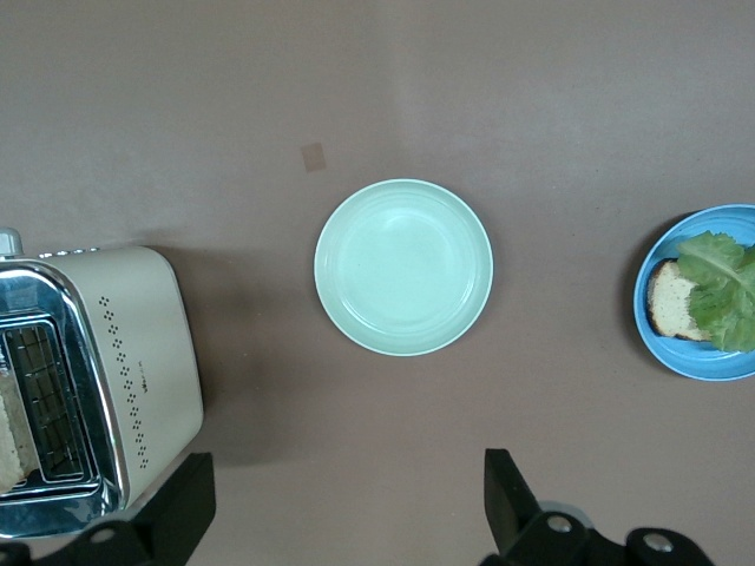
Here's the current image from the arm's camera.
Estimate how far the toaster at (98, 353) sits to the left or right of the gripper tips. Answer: 22.9 centimeters to the left
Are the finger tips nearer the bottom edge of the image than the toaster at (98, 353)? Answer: yes
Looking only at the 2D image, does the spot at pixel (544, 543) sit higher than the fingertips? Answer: no
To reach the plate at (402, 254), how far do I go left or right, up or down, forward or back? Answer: 3.4 centimeters to the right, then 6.9 centimeters up, then 36.7 centimeters forward
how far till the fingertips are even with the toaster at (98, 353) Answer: ~21.9 centimeters
